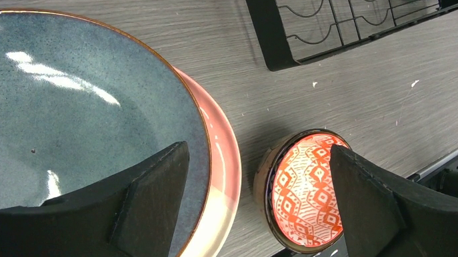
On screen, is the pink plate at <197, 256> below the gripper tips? yes
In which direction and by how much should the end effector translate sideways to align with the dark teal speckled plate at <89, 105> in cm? 12.3 centimetres to the left
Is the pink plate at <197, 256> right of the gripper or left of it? left
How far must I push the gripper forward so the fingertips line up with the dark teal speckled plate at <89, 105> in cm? 5.6 centimetres
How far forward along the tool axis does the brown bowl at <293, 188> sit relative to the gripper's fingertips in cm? 4.4 centimetres
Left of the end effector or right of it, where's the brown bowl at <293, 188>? right
